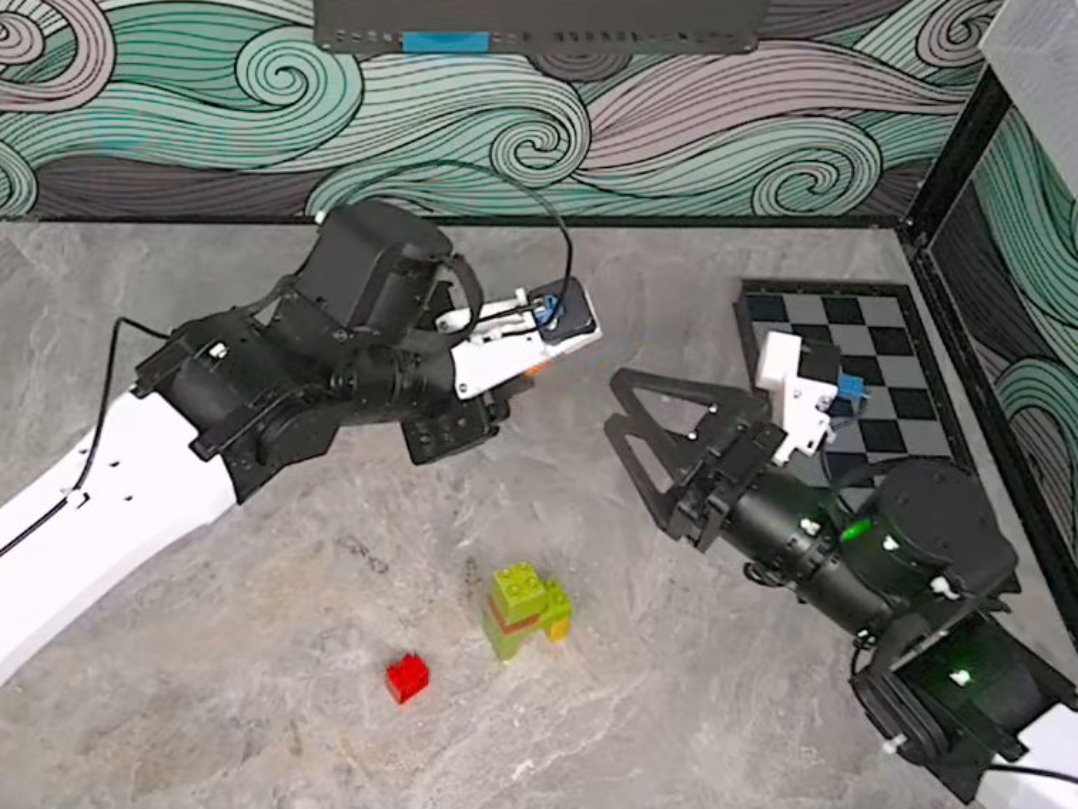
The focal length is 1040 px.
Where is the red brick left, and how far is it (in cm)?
(408, 678), 86.5 cm
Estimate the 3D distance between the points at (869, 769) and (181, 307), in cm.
79.4
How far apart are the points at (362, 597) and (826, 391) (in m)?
0.464
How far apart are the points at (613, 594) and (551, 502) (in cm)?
10.4
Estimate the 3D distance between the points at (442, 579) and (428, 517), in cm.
6.3
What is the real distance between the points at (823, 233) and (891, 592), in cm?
77.4
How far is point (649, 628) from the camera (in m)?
0.917
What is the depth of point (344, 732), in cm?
86.0
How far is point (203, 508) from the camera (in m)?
0.482
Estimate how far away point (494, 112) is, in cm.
116.3
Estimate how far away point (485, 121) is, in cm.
117.8
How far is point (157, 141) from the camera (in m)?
1.240
